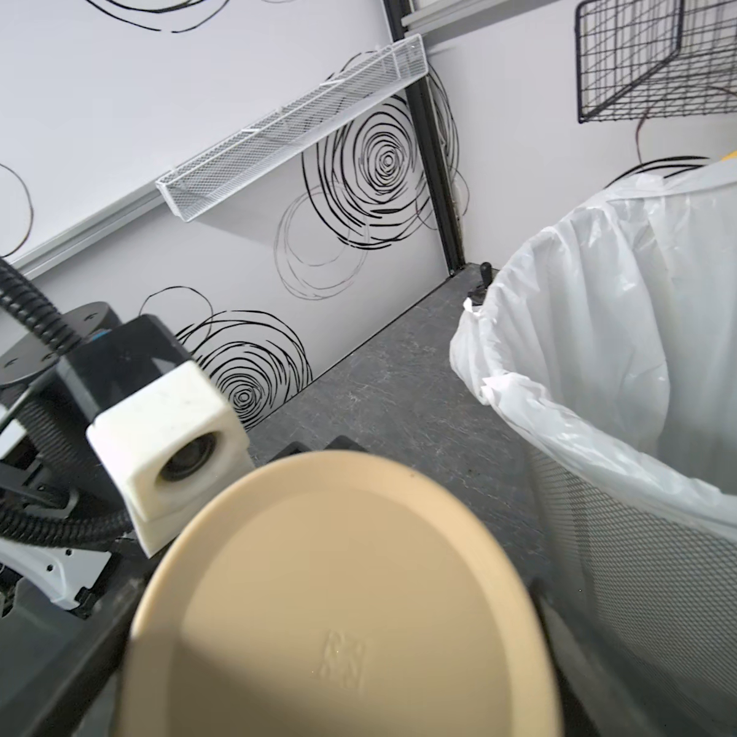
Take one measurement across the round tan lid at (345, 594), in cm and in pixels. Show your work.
True size ≈ 7.7 cm
Edge pixels: (145, 594), (526, 594)
Size in the image = 526 - 145 = 381 px
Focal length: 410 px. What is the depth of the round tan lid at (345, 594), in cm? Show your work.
Depth = focal length · true size / size in the image = 410 · 7.7 / 381 = 8.3 cm
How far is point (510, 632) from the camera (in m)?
0.08
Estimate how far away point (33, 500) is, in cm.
22.5
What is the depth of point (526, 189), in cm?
70.4
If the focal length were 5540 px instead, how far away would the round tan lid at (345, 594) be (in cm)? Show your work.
Depth = focal length · true size / size in the image = 5540 · 7.7 / 381 = 112.0 cm
